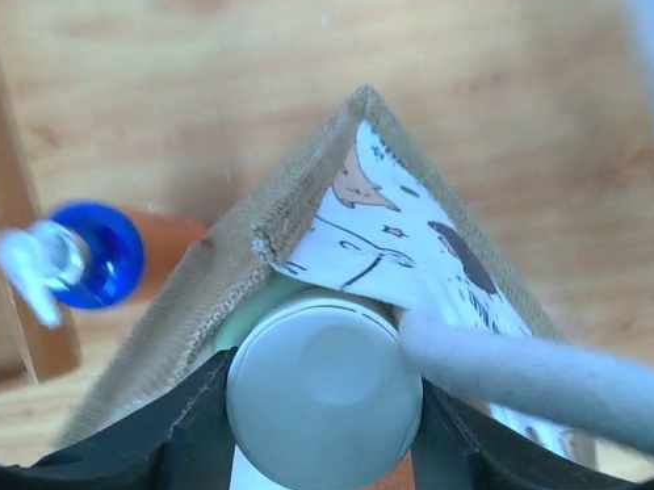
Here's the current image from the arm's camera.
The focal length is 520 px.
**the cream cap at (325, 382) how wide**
Approx. 4.7 centimetres.

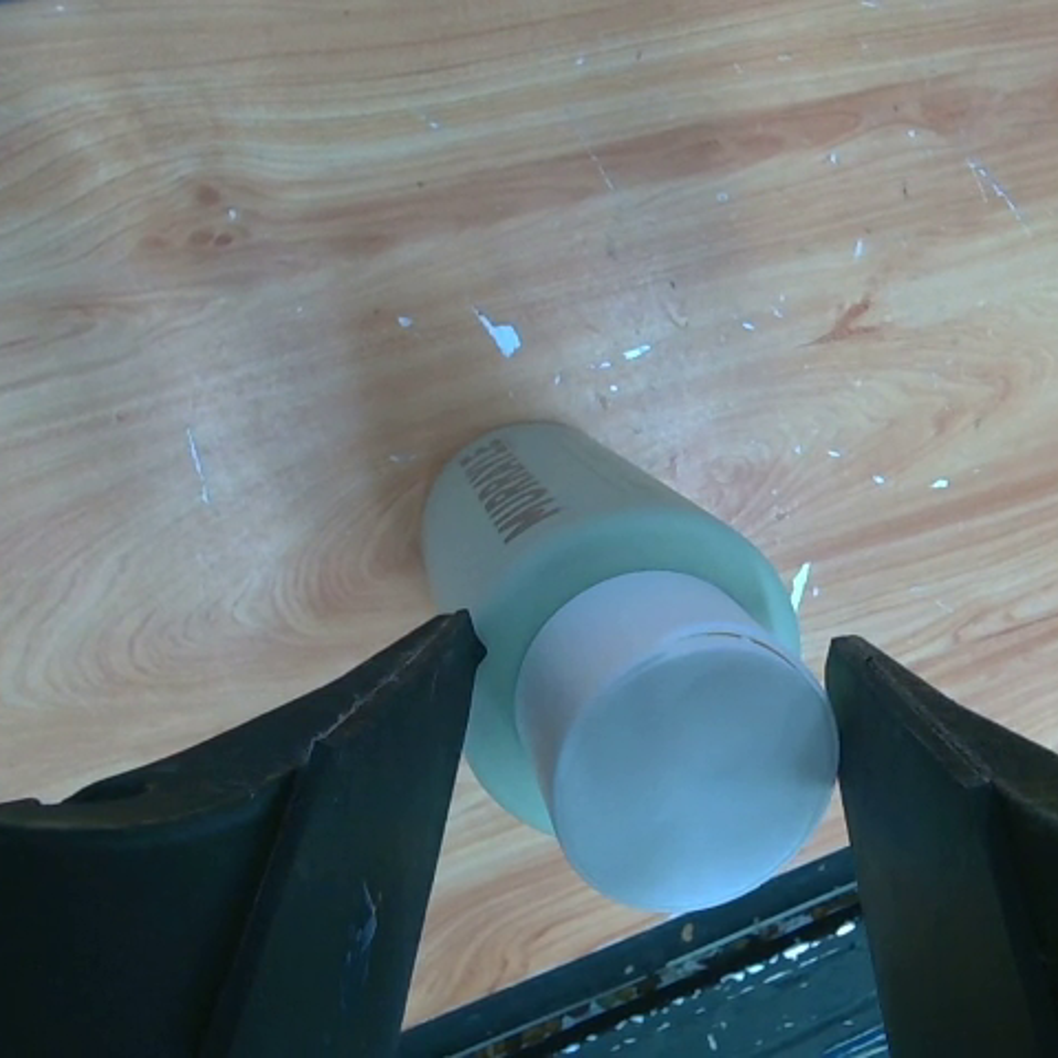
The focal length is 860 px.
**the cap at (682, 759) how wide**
Approx. 4.3 centimetres.

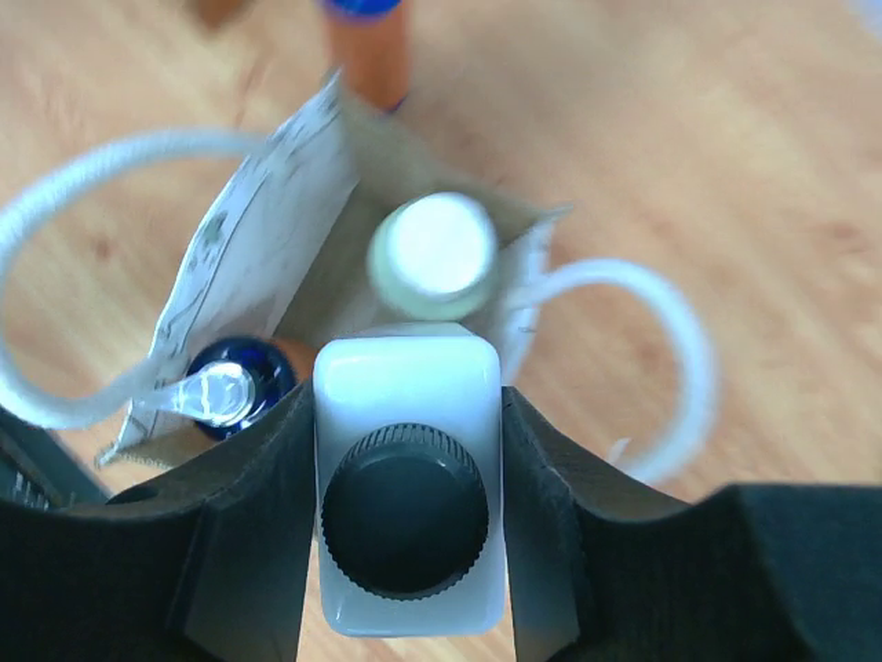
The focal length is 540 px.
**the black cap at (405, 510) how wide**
Approx. 3.4 centimetres.

